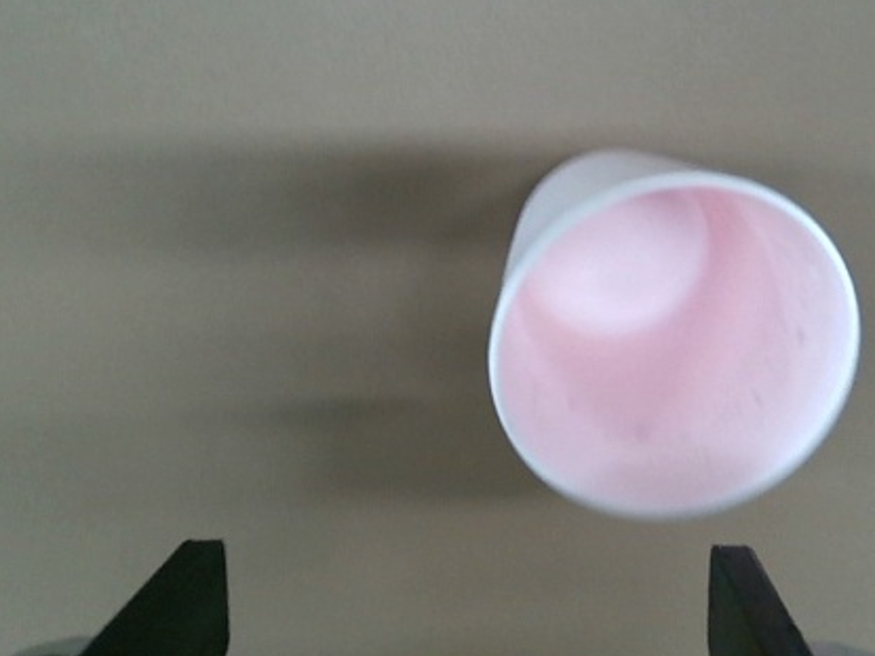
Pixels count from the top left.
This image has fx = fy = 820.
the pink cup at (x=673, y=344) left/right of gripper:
Right.
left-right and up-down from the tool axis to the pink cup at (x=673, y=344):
Right by 5.4cm and up by 2.9cm.
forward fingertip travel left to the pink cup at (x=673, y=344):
7.5cm.
